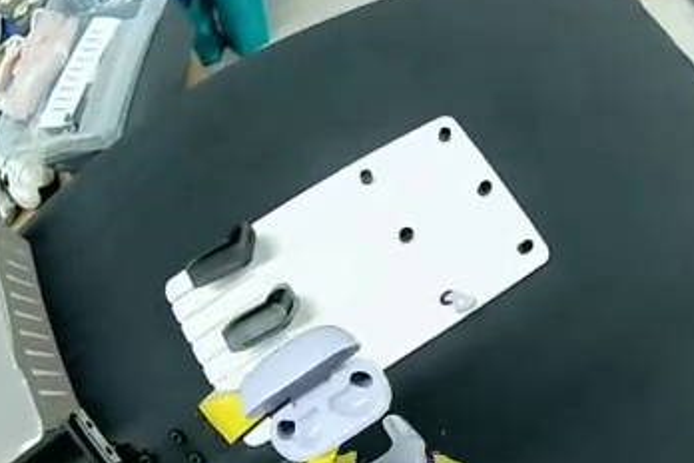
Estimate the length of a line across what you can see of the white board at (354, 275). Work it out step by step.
True size ≈ 15.9 cm
Opposite edges: (305, 191), (403, 356)
Size in pixels = √((403 - 305)² + (356 - 191)²) = 192 px
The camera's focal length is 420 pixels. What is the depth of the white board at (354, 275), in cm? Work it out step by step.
Distance = focal length · true size / size in pixels = 420 · 15.9 / 192 = 34.8 cm
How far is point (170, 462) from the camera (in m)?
0.148
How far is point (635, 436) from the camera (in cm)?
33.2
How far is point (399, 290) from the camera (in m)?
0.333
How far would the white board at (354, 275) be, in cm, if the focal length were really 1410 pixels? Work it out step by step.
Distance = focal length · true size / size in pixels = 1410 · 15.9 / 192 = 116.8 cm
